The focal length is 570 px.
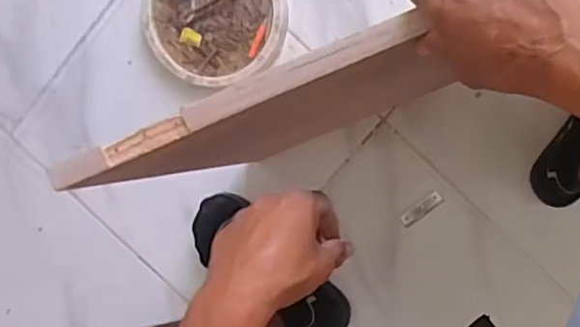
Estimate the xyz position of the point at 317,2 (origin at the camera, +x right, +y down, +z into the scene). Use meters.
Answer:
(0.045, -0.216, 0.795)

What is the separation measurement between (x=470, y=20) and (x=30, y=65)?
0.769 meters

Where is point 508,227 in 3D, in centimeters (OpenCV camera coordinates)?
(29.6, 8.5, 71.5)

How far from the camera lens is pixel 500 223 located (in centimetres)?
72.0

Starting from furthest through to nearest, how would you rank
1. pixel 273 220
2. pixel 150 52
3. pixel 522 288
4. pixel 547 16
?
pixel 150 52, pixel 522 288, pixel 273 220, pixel 547 16

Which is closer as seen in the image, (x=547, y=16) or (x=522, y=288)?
(x=547, y=16)

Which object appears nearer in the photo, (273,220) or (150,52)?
(273,220)

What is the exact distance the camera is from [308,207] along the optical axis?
41.2 centimetres

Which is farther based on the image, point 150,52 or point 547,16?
point 150,52

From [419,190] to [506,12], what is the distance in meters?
0.487

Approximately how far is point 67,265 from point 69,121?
0.740 feet

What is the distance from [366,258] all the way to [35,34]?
56.5 centimetres

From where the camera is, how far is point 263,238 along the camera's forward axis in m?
0.385

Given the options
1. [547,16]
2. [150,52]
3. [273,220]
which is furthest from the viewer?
[150,52]

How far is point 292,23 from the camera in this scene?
0.805 m

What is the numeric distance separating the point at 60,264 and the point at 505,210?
2.235 ft

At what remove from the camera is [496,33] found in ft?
0.949

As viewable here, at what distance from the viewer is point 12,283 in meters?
0.956

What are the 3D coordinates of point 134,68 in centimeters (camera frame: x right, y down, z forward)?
(-20.5, -13.1, 89.0)

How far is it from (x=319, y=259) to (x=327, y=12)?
1.555 feet

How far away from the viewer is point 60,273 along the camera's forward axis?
0.964 m

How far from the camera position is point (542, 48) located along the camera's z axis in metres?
0.272

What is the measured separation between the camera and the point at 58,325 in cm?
96.2
